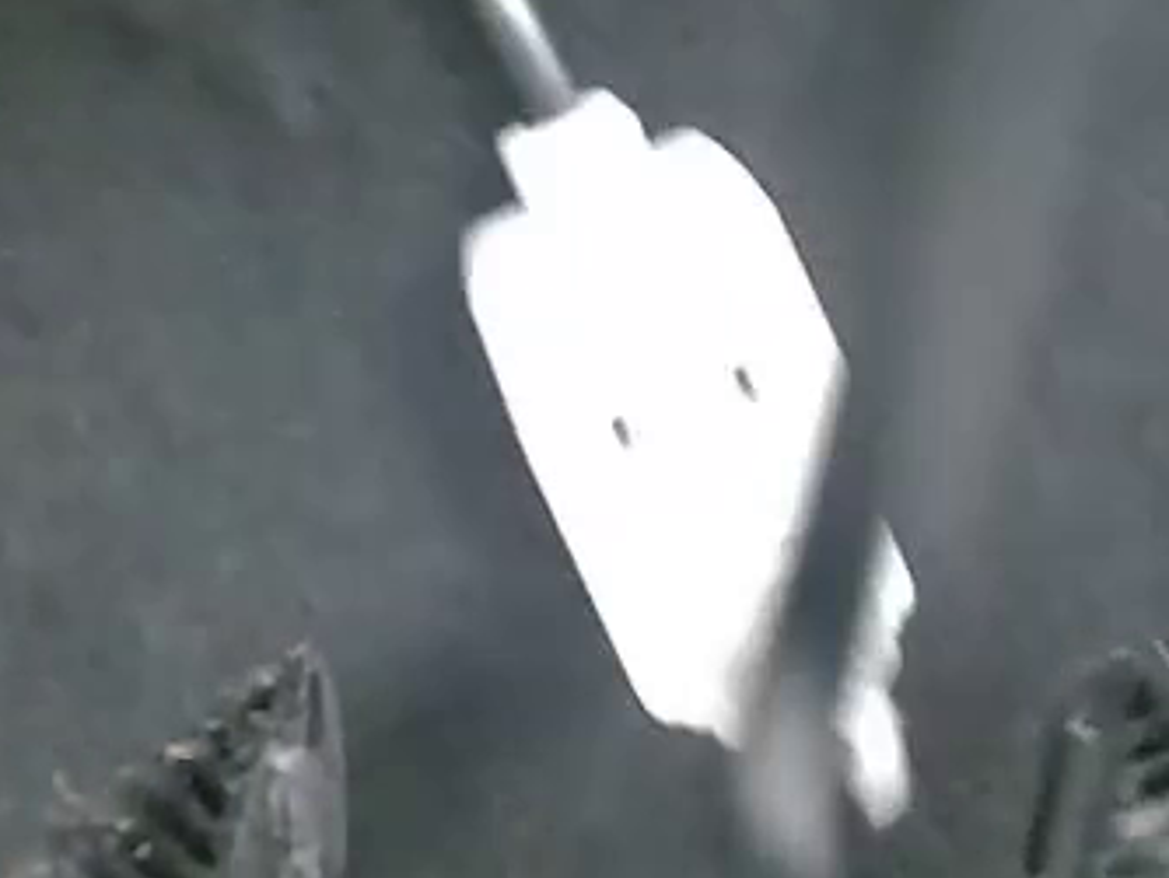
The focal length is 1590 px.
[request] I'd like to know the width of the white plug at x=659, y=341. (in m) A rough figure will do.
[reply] approx. 0.03 meters
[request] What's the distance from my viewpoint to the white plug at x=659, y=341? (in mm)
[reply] approx. 158 millimeters
